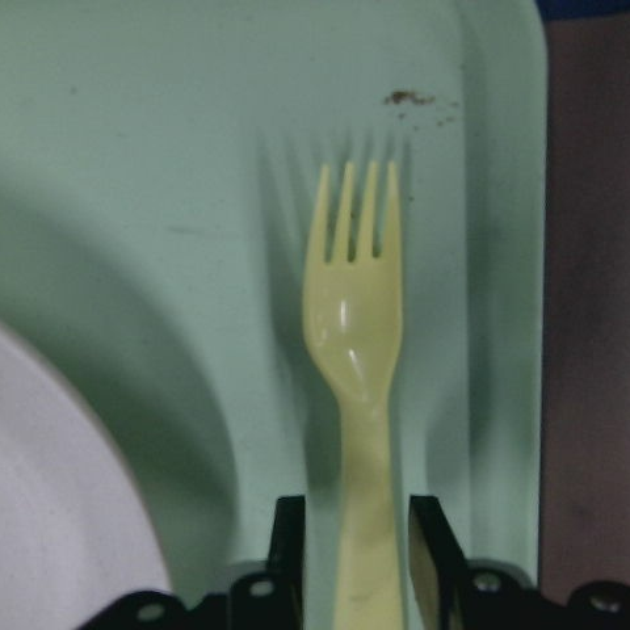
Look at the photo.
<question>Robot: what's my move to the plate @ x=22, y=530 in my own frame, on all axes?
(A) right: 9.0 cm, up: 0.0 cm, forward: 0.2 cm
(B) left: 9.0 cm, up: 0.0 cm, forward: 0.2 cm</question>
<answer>(B)</answer>
